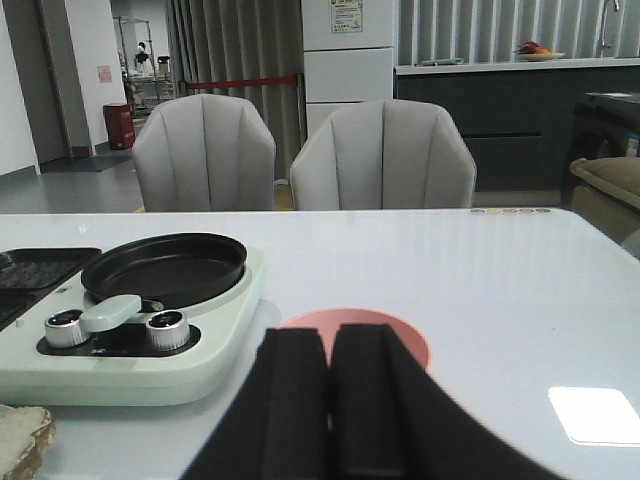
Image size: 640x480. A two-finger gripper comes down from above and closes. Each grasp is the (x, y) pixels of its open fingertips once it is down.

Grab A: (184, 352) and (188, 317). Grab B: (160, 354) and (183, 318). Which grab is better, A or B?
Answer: B

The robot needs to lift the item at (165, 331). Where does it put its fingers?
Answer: [[158, 355], [196, 321]]

